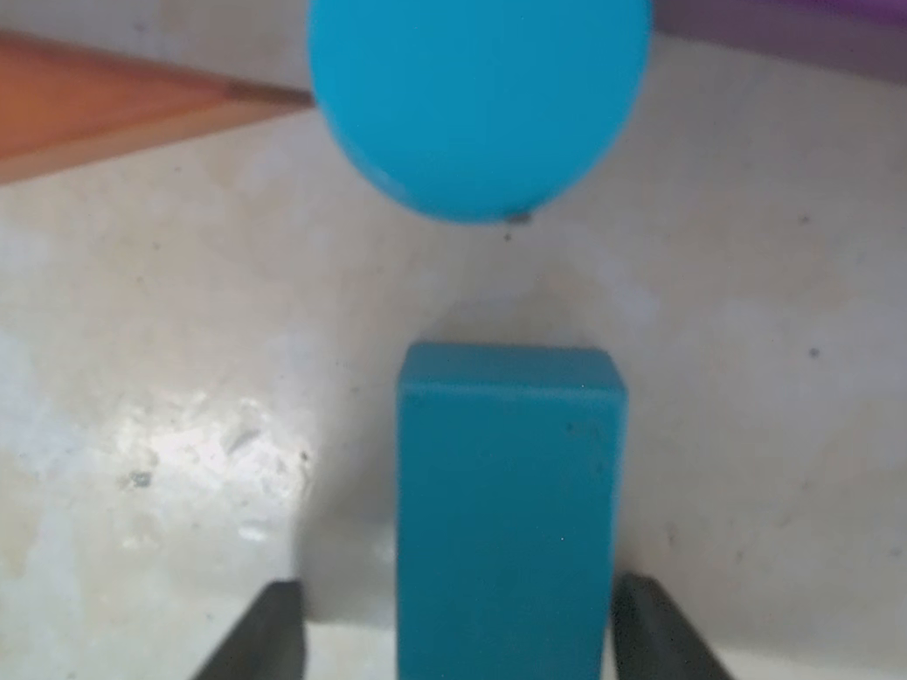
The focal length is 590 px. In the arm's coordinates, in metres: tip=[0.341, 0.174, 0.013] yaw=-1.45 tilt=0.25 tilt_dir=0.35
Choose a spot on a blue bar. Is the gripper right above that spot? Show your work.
Blue bar: pixel (508, 521)
Going straight down, the gripper lands at: (468, 594)
Error right in the image ≈ 0.006 m
Error up in the image ≈ 0.021 m
Image right, in the arm's axes = (cos(yaw), sin(yaw)) = (cos(-1.45), sin(-1.45)) = (0.121, -0.993)
Image up, in the arm's axes = (-sin(yaw), cos(yaw)) = (0.993, 0.121)
Move = error right · image right + error up · image up = 0.006 · (0.121, -0.993) + 0.021 · (0.993, 0.121) = (0.022, -0.003) m
Target = tip + move = (0.341, 0.174) + (0.022, -0.003) = (0.363, 0.171) m
Distance to move = √(0.022² + (-0.003)²) = 0.022 m
Lined up (within 0.02 m)? 0.022 ≥ 0.02, so no
